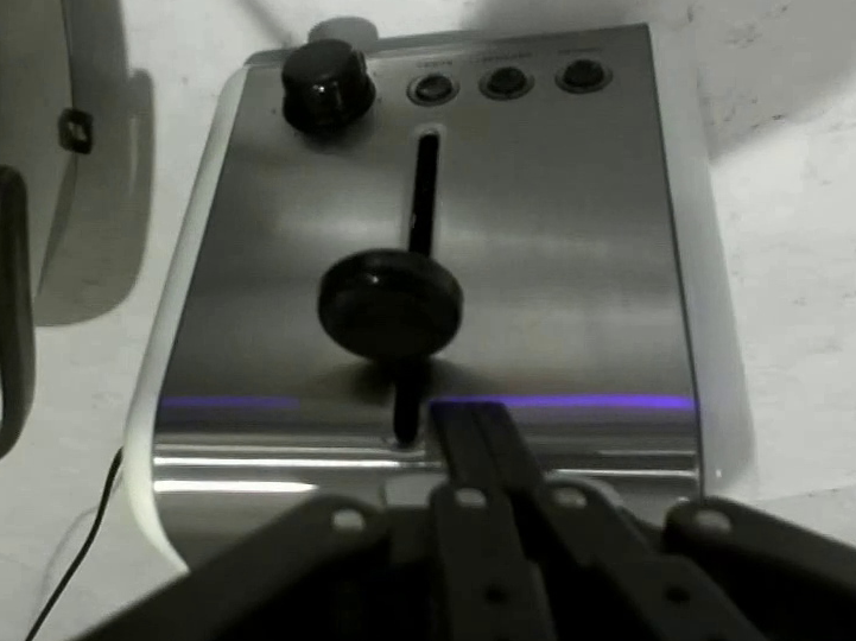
[request] The black dial at pixel [325, 83]: how wide, in cm?
[reply] 2.7 cm.
[request] Camera distance of the black dial at pixel [325, 83], in cm?
[reply] 25.8 cm.
[request] Find the depth of the narrow slit at pixel [423, 192]. In cm, please.
[reply] 25.1 cm.
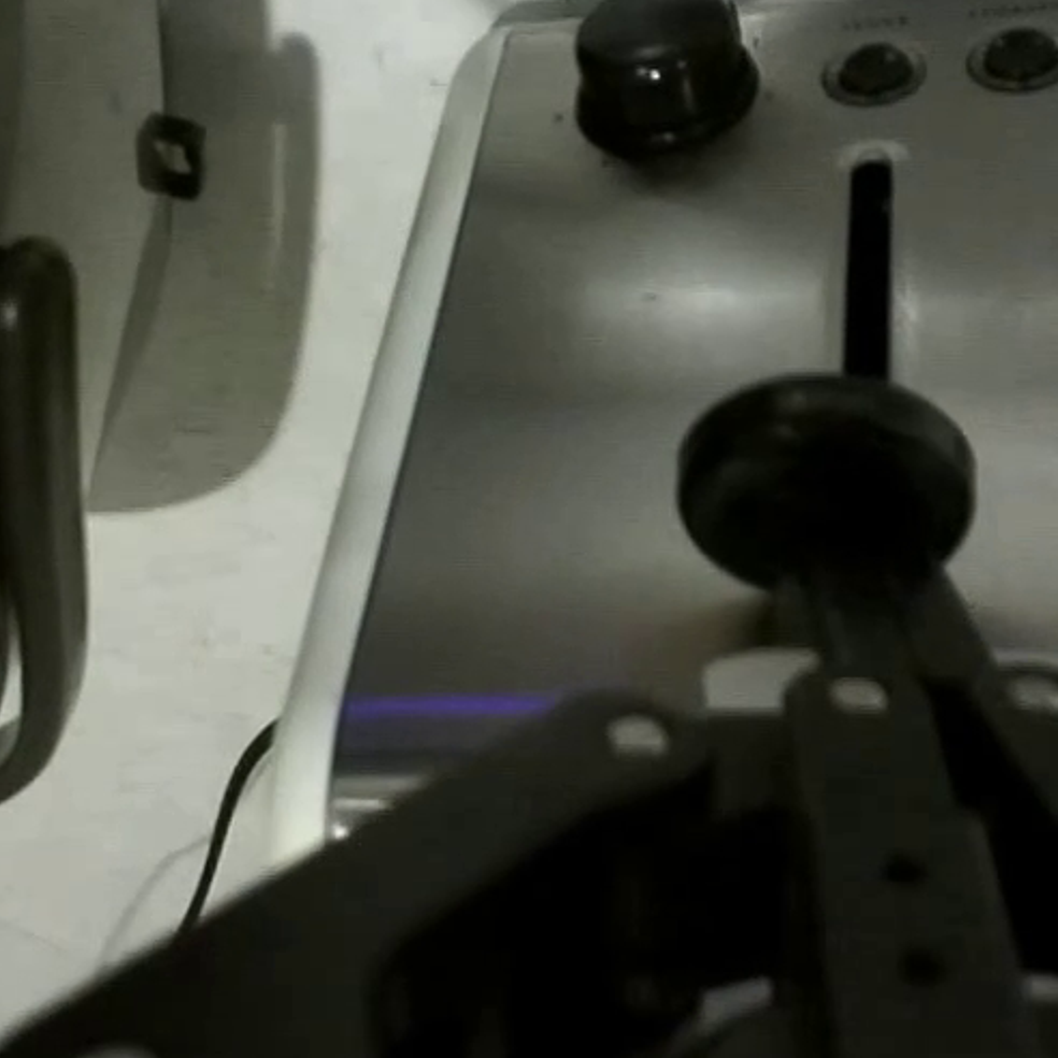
[request] The black round lever knob at pixel [826, 472]: how wide, in cm?
[reply] 3.2 cm.
[request] Camera distance of the black dial at pixel [661, 67], in cm?
[reply] 23.7 cm.
[request] Find the depth of the black round lever knob at pixel [826, 472]. In cm, please.
[reply] 16.5 cm.
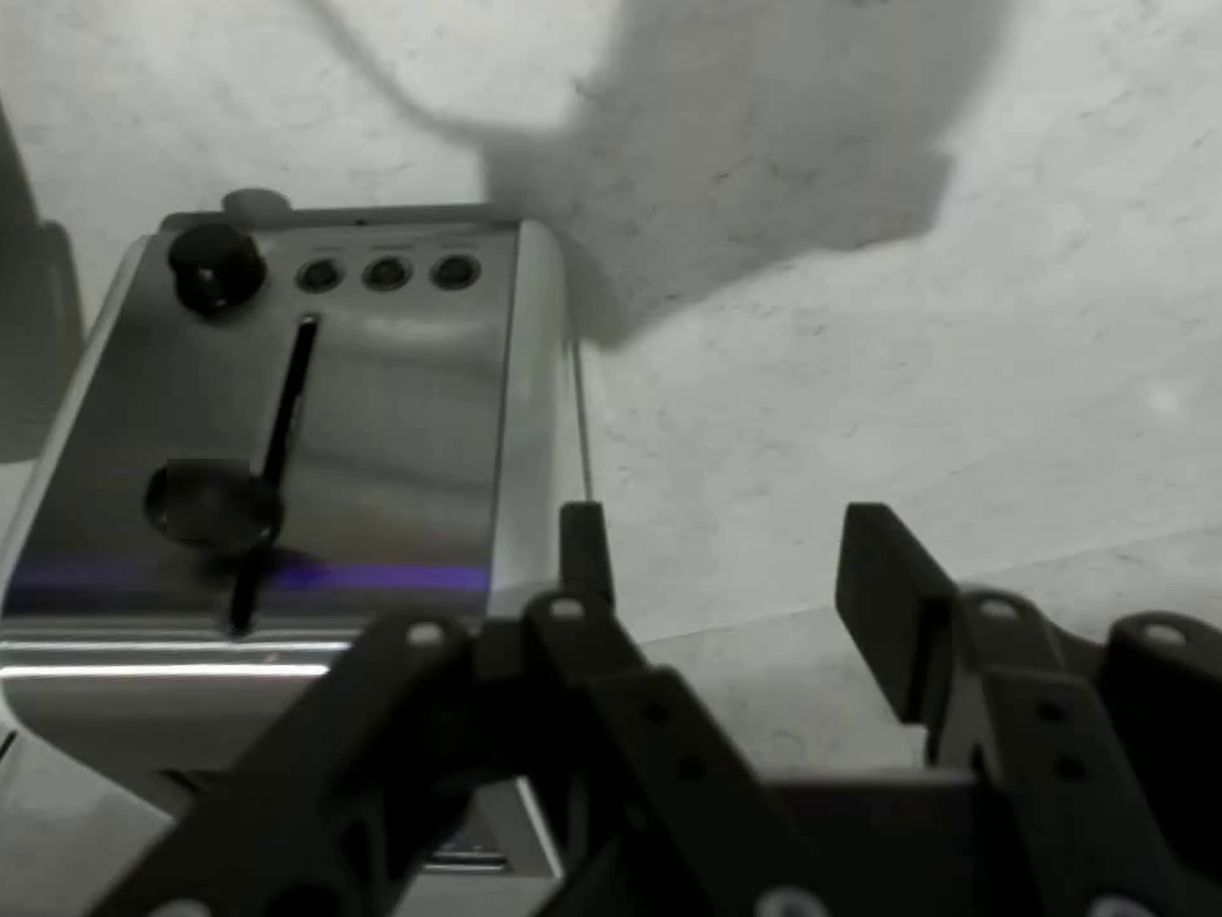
[request] The dial at pixel [215, 269]: how wide, in cm?
[reply] 2.8 cm.
[request] Camera distance of the dial at pixel [215, 269], in cm?
[reply] 28.6 cm.
[request] Find the depth of the black lever at pixel [213, 508]. In cm, please.
[reply] 22.0 cm.
